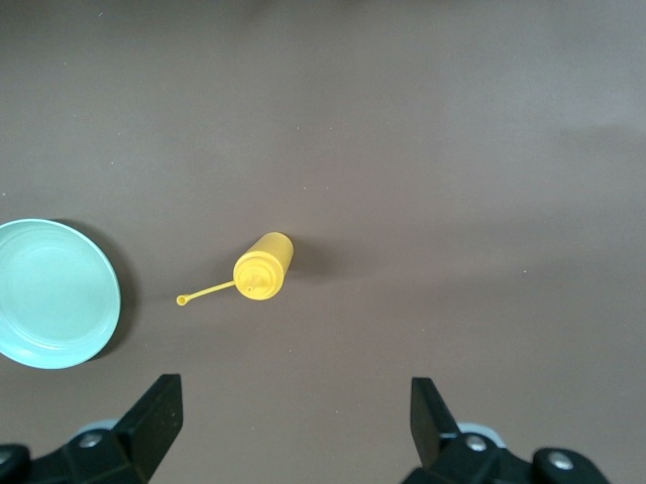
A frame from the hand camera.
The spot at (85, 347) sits 51.4 centimetres from the camera.
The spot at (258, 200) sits 49.4 centimetres from the camera.
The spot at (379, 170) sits 48.5 centimetres from the camera.
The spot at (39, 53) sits 46.8 centimetres from the camera.
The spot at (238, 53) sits 46.5 centimetres from the camera.
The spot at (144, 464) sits 11.9 centimetres from the camera.
